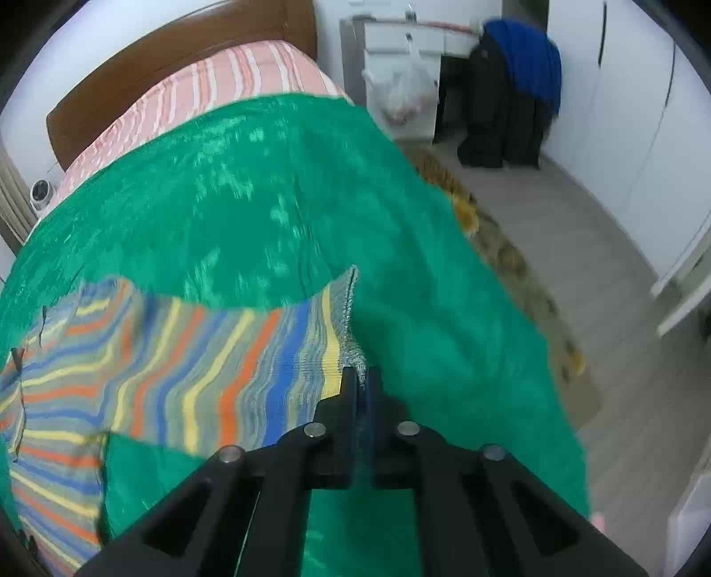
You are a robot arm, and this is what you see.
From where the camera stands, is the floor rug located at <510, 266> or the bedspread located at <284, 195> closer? the bedspread
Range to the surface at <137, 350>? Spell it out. eighteen centimetres
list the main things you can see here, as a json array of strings ["striped shirt", "green bedspread", "pink and white striped bedding", "wooden headboard", "patterned rug", "white cabinets", "plastic bag", "chair with blue and black cloth on it", "black gripper"]
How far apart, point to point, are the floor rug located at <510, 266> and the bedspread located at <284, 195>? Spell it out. ninety-four centimetres
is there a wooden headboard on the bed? yes, there's a brown wooden headboard at the far end of the bed.
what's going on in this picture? a black gripper is at the sleeve of a striped shirt laid out on a bed with a green cover, in a bedroom with white cabinets and a rug on the floor.
